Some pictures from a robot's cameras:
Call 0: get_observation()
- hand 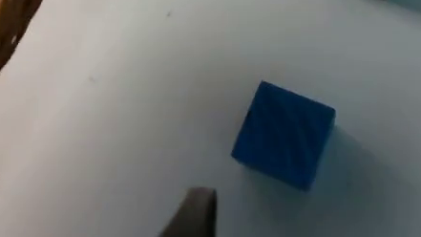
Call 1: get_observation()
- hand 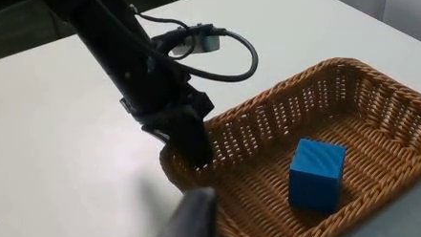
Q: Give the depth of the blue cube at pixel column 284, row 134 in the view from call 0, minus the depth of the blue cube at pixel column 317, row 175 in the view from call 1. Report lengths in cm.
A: -22.5 cm
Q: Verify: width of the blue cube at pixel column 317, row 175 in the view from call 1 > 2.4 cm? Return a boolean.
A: true
